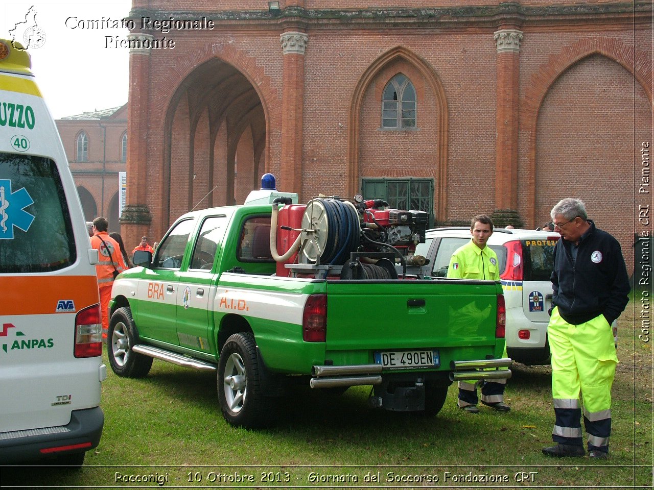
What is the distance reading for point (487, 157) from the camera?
25.0 metres

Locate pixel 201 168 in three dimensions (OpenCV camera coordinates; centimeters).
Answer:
(-582, -353, 3150)

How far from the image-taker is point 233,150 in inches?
1396

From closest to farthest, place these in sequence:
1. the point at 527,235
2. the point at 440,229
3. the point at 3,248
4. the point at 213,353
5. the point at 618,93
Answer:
1. the point at 3,248
2. the point at 213,353
3. the point at 527,235
4. the point at 440,229
5. the point at 618,93

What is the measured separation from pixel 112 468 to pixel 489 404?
3751mm

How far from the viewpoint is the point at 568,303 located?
5246 millimetres

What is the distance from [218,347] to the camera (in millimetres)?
6211

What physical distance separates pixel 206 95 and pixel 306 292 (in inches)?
1045

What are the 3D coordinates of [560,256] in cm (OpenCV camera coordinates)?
(188, 10, 548)

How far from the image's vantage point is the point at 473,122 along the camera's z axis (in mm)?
25094

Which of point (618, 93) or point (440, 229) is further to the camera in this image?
point (618, 93)

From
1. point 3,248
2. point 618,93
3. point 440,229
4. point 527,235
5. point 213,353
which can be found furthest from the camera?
point 618,93

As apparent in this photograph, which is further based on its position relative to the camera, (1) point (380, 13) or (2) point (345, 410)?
(1) point (380, 13)

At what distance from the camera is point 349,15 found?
25.1 m

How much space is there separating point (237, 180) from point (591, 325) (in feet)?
114

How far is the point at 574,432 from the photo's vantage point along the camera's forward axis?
16.9 feet

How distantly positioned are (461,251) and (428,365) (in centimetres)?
180

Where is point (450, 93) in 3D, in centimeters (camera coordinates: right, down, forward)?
(456, -561, 2519)

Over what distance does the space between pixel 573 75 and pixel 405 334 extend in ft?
73.2

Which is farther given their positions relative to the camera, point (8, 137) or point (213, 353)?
point (213, 353)

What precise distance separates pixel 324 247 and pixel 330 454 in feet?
5.62

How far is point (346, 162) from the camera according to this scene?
25.5m

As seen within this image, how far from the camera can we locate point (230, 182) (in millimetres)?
34812
